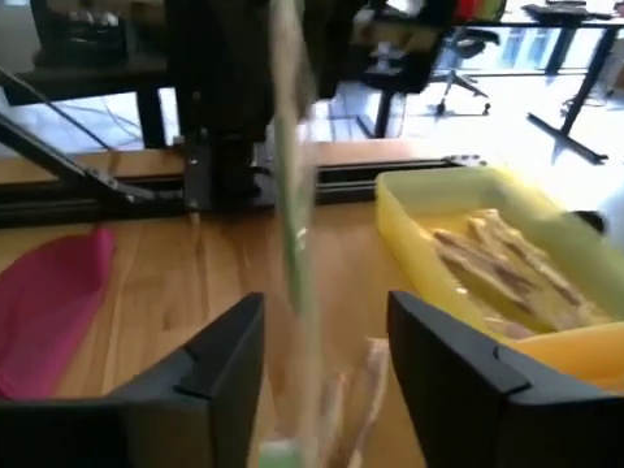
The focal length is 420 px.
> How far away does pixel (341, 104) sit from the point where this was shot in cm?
around 318.9 centimetres
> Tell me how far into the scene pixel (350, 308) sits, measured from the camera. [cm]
around 41.5 centimetres
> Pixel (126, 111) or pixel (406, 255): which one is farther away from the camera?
pixel (126, 111)
